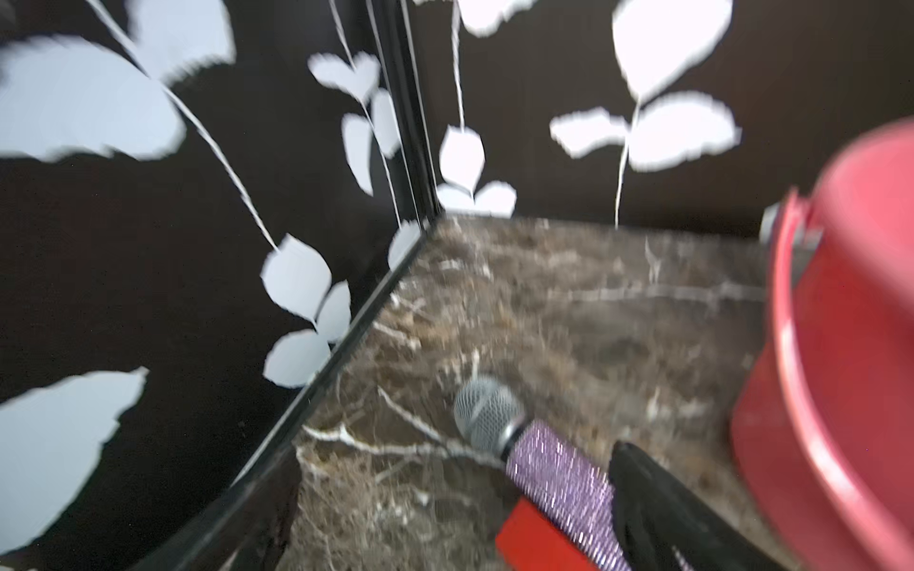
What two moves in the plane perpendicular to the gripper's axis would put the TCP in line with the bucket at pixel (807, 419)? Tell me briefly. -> Move the gripper 15.3 cm right and 2.4 cm down.
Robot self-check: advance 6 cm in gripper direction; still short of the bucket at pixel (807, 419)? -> Nope
